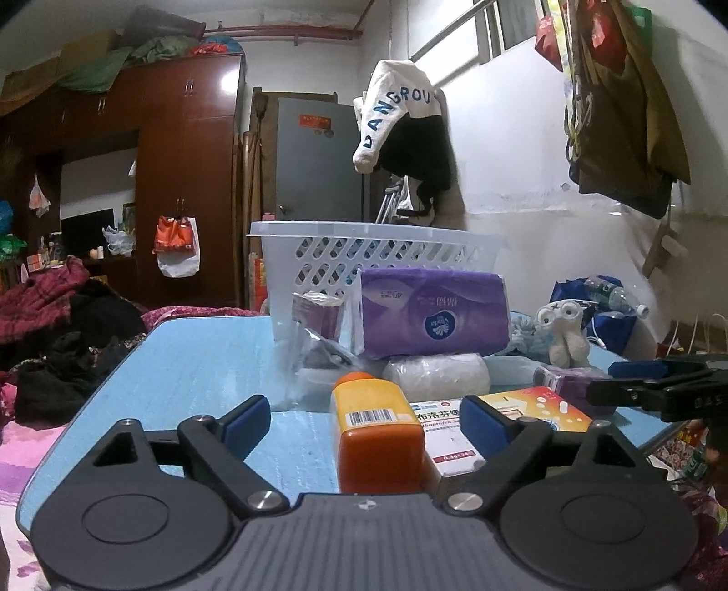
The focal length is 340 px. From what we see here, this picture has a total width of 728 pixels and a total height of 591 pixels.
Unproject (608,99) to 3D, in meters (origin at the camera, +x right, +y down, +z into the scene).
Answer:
(0.498, -0.458, 0.443)

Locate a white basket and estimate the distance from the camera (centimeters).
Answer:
[378, 250], 32.5 centimeters

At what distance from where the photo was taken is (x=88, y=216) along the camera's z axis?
2021 millimetres

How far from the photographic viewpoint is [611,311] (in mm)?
663

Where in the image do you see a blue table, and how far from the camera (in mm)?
(196, 364), 297 mm

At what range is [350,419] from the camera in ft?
0.473

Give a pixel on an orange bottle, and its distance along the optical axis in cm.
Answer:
[378,432], 13.7 cm

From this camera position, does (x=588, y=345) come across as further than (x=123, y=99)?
No

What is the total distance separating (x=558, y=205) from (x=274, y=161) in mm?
2291

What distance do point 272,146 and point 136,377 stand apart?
274.9 centimetres

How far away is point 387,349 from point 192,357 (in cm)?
20.3

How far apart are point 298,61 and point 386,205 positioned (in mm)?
1905

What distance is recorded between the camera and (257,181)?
8.351 ft

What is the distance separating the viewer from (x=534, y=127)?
2.977 ft

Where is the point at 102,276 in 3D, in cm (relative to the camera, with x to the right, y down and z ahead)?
(-199.7, -35.8, 200.3)

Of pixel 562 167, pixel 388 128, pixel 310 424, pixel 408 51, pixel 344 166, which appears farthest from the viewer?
pixel 344 166

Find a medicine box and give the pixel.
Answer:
[455, 432]

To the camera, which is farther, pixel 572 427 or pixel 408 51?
pixel 408 51

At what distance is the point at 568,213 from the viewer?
0.847 meters

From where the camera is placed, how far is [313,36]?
2313 mm

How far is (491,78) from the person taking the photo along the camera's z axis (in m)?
1.041
